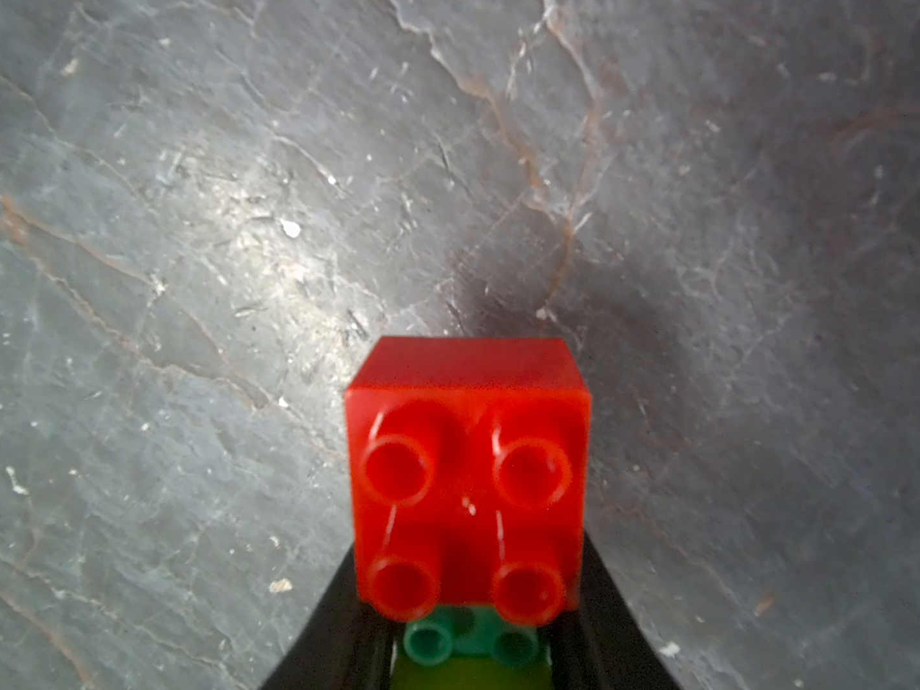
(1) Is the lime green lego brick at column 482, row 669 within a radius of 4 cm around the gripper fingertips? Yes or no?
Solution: yes
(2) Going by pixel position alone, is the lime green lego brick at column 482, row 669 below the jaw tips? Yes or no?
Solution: yes
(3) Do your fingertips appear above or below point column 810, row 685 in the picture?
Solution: above
